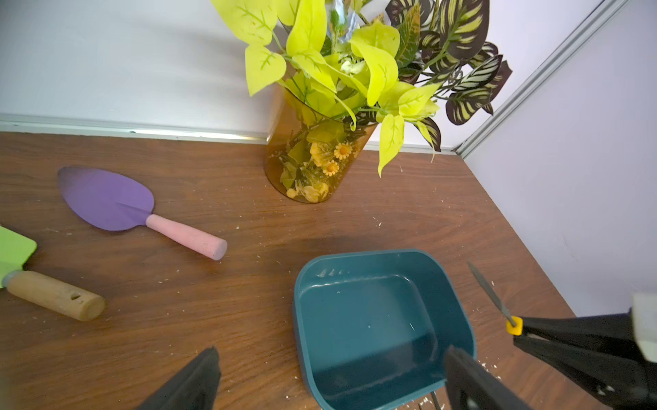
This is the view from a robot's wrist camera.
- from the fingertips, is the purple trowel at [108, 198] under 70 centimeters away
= yep
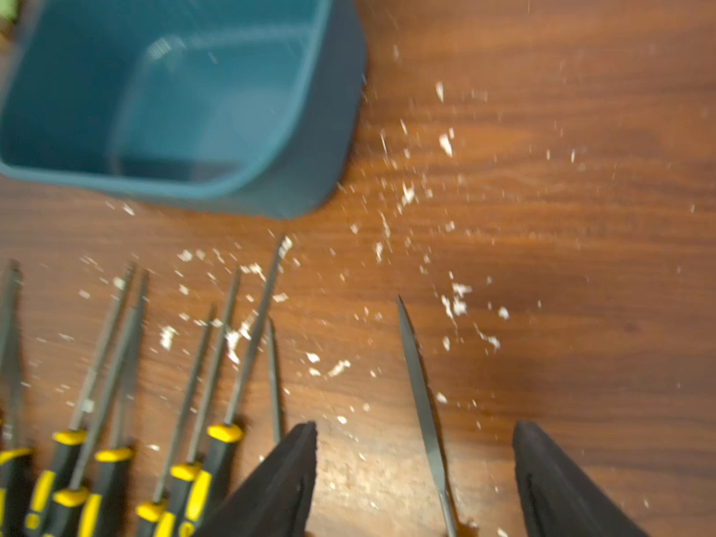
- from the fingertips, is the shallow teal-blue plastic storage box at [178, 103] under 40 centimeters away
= yep
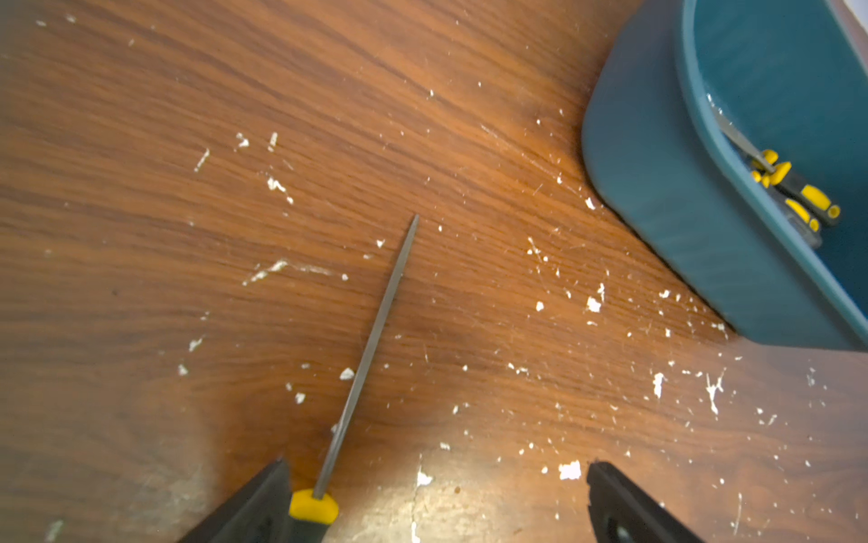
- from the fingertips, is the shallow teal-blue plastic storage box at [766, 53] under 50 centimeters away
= yep
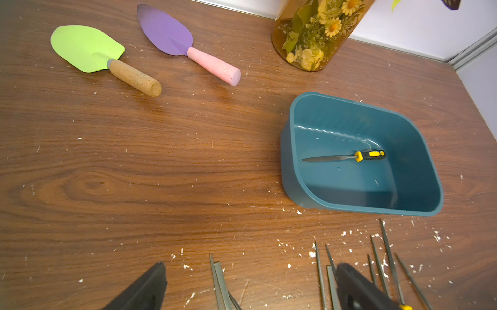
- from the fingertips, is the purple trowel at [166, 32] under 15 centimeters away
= nope
